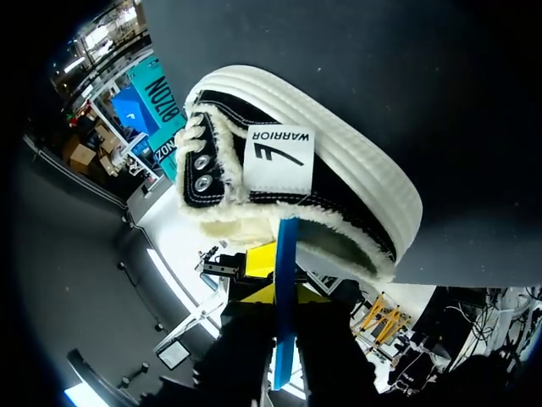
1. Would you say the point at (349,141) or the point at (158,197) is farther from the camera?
the point at (158,197)
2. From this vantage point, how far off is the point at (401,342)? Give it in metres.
around 2.15 m
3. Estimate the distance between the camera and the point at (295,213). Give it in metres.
around 0.09 m
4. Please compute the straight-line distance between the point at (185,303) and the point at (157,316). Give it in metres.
around 0.68 m
